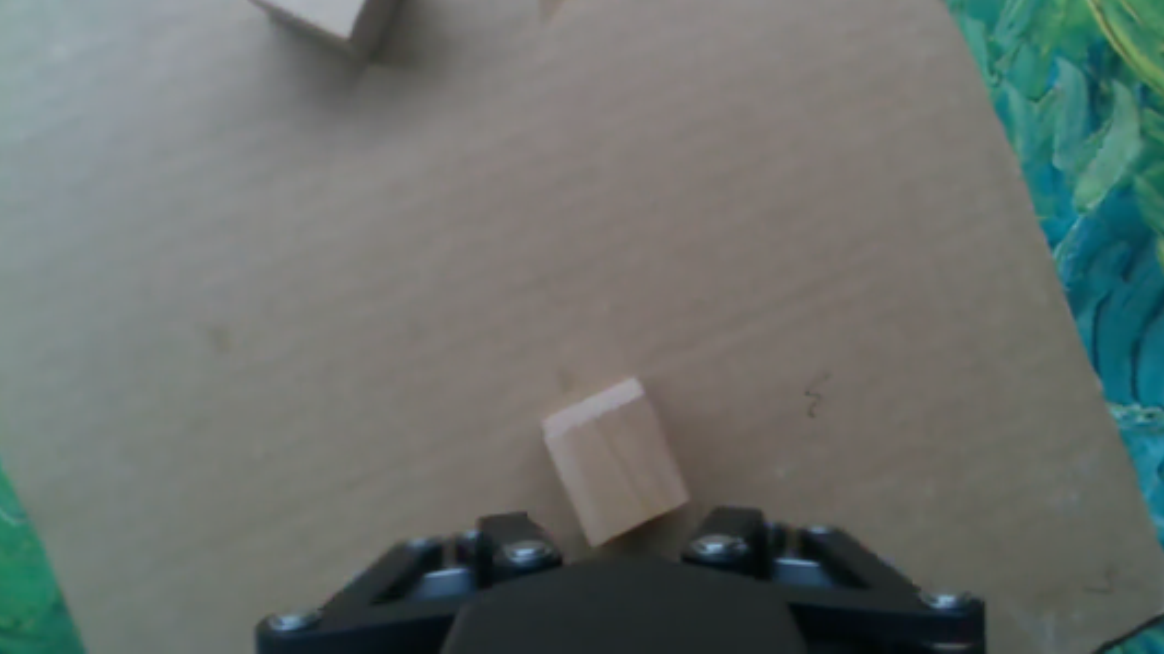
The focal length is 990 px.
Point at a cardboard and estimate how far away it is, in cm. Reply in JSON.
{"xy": [305, 261], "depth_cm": 27.0}
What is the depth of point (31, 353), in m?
0.27
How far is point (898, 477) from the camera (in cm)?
28.6
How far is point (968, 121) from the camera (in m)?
0.29
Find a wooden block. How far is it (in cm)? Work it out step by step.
Position in the image: (615, 464)
Opposite edges: (588, 402), (641, 522)
Size in the image = √((641 − 588)² + (522 − 402)²) = 131 px
Physical size ≈ 3.3 cm
Distance from the camera = focal length × physical size ÷ size in the image = 990 × 3.3 ÷ 131 = 24.9 cm
